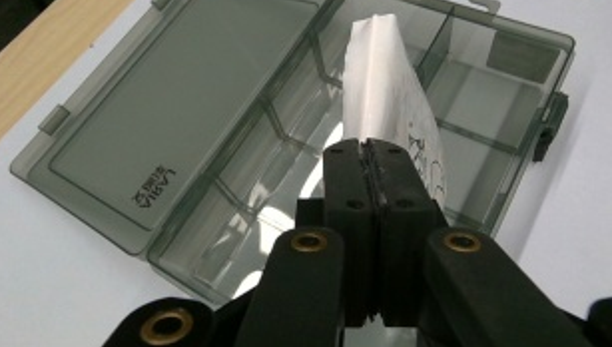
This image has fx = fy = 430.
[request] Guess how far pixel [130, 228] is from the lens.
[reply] About 23.4 cm.
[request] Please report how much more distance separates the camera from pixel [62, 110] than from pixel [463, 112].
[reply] About 4.5 cm.
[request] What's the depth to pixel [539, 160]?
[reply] About 22.0 cm.
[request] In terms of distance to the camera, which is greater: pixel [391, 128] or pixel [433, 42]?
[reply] Pixel [433, 42].
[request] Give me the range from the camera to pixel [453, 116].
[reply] About 24.4 cm.
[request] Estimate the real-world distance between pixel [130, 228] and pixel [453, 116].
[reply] About 18.8 cm.
